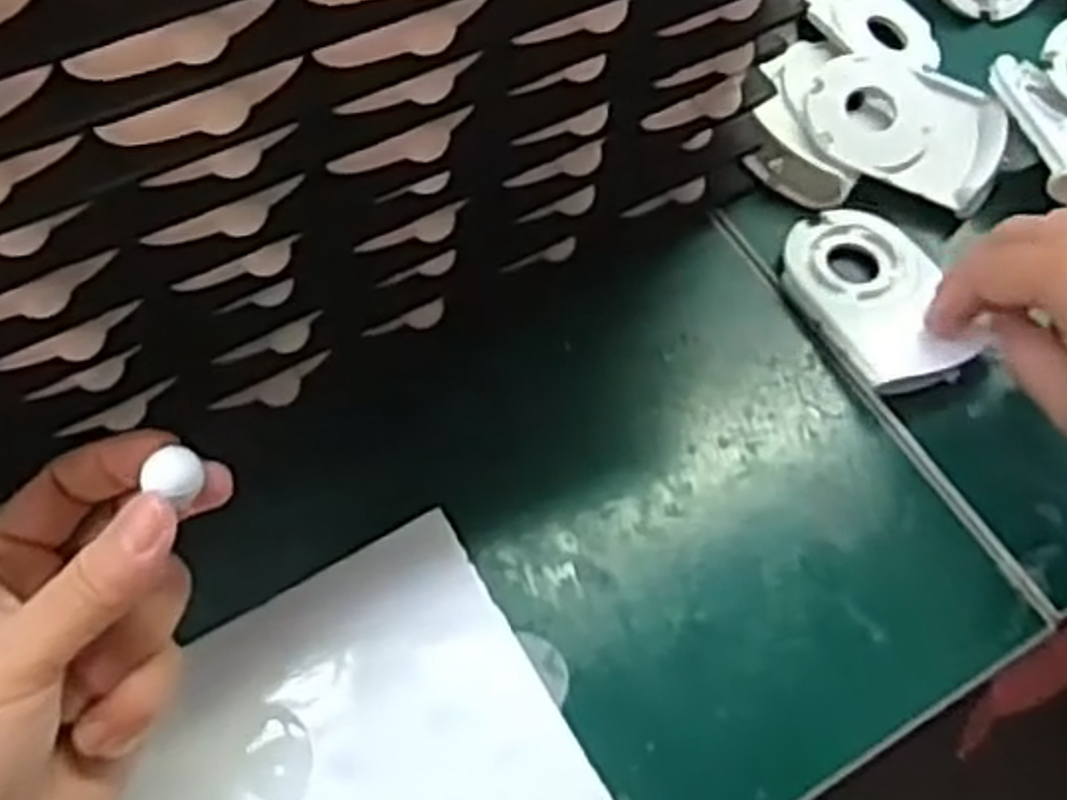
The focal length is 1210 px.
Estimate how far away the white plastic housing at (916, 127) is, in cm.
52.4
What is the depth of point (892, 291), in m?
0.470
